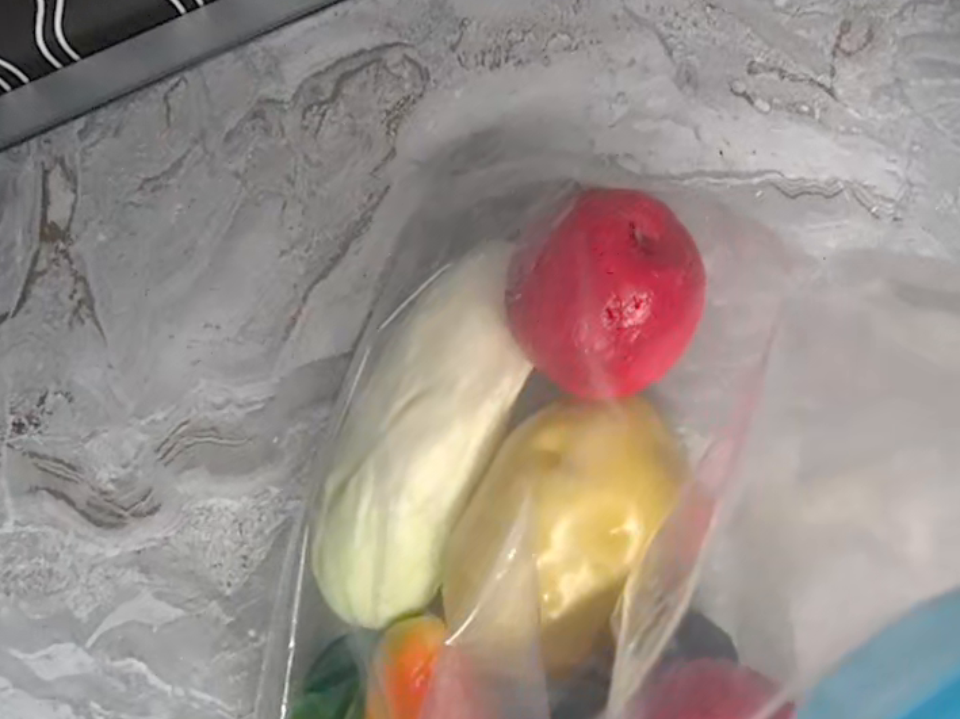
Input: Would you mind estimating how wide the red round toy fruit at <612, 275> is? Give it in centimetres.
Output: 6.3
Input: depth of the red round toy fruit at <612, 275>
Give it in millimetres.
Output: 266
